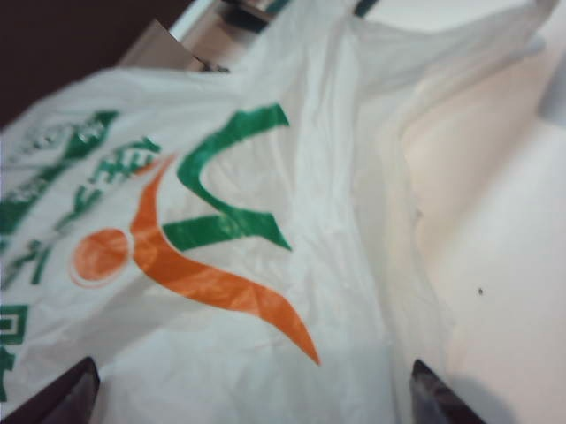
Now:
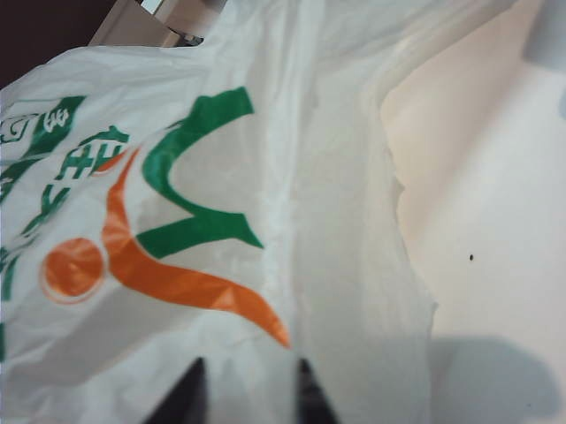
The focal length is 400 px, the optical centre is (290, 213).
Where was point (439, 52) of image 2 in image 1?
[453, 98]
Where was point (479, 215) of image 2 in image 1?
[489, 252]
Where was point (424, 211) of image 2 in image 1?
[435, 244]
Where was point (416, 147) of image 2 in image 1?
[430, 184]
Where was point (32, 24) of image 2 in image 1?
[65, 42]
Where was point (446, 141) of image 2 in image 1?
[458, 181]
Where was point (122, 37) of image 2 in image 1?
[150, 61]
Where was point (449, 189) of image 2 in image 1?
[460, 225]
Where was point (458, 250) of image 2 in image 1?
[468, 284]
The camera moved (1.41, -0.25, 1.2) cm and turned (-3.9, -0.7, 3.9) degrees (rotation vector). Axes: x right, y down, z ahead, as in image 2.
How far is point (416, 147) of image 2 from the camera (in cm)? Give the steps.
In image 1: (430, 184)
Lens distortion: small
With the camera's turn undone = (430, 184) rotated by (3.9, 0.7, -3.9) degrees = (433, 147)
Shift in x = 433 - 416 = 17 px
Pixels from centre = 433 - 290 = 143 px
Depth = (focal length × move right - pixels from centre × move ahead) / shift = (400 × 1.41 - 143 × 1.2) / 17 = (564 - 171.6) / 17 = 392.4 / 17 = 23.1 cm
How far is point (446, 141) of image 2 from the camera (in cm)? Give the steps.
In image 1: (458, 181)
Lens distortion: small
With the camera's turn undone = (458, 181) rotated by (3.9, 0.7, -3.9) degrees = (462, 141)
Shift in x = 462 - 446 = 16 px
Pixels from centre = 462 - 290 = 172 px
Depth = (focal length × move right - pixels from centre × move ahead) / shift = (400 × 1.41 - 172 × 1.2) / 16 = (564 - 206.4) / 16 = 357.6 / 16 = 22.4 cm
